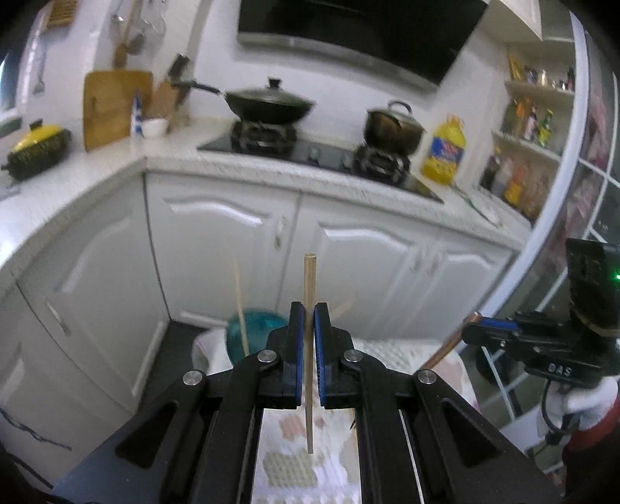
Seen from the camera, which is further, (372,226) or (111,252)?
(372,226)

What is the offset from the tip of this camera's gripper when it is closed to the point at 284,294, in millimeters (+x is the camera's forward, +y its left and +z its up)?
(672, 75, -103)

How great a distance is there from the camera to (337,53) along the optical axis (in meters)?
0.73

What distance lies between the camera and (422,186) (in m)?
0.75

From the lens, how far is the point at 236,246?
2.240 ft

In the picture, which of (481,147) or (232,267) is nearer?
(232,267)

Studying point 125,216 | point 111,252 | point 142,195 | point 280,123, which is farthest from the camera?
point 280,123

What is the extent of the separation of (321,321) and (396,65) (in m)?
1.09

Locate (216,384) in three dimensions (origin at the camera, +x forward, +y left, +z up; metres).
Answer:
(0.068, 0.031, -0.044)

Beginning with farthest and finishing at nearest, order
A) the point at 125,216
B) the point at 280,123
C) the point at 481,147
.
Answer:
the point at 481,147, the point at 280,123, the point at 125,216

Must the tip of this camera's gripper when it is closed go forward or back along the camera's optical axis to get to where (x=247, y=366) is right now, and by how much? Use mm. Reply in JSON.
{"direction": "back", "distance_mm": 56}

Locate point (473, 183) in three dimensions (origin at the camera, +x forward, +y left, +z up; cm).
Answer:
(109.6, -96.9, 40.5)

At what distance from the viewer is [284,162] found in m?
0.59

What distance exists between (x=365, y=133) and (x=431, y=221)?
0.40 meters

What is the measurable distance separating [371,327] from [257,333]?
69.2cm

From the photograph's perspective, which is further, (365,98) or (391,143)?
(365,98)

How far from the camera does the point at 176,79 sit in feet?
2.11

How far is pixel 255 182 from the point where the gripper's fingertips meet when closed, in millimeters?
502

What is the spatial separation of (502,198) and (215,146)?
131.5 cm

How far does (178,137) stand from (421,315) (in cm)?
116.7

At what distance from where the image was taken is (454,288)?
81.7cm

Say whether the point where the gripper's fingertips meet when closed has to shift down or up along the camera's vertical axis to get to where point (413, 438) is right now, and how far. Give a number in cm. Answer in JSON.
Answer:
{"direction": "down", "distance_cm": 2.0}

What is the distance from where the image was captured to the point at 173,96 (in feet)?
2.18

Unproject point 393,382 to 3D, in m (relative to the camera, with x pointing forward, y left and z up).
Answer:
(0.067, -0.029, -0.042)

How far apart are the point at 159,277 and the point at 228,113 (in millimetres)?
786

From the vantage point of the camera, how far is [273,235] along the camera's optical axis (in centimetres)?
66.3

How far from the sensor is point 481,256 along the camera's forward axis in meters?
0.72
